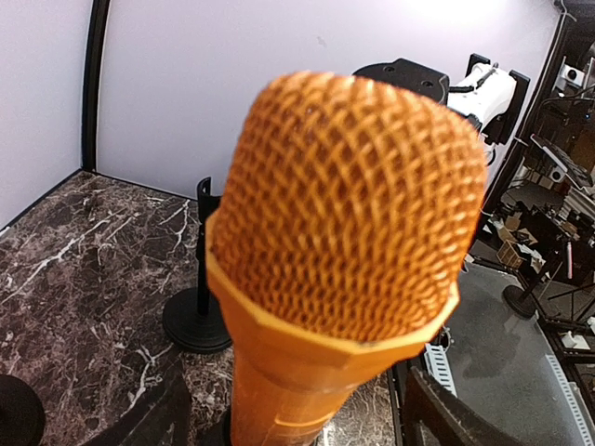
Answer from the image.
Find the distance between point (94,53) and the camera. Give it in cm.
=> 56.0 cm
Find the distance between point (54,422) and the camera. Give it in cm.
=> 23.8 cm
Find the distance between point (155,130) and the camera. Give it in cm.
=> 68.4 cm
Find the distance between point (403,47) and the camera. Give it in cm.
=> 55.0 cm
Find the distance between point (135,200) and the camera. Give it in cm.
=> 62.5 cm
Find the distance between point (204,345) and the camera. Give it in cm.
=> 38.3 cm
